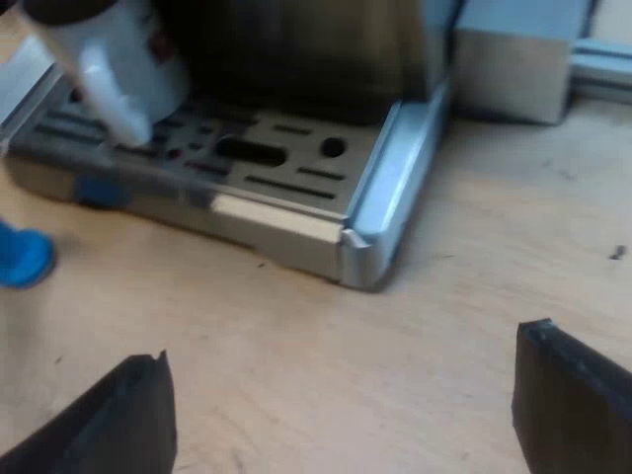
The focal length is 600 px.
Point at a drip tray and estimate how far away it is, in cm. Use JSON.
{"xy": [314, 193], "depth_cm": 39.1}
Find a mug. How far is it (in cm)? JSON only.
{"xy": [111, 44], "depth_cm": 38.3}
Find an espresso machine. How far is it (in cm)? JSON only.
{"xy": [297, 150], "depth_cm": 41.3}
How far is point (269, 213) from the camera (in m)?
0.393
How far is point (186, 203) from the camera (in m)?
0.417
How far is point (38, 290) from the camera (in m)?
0.458
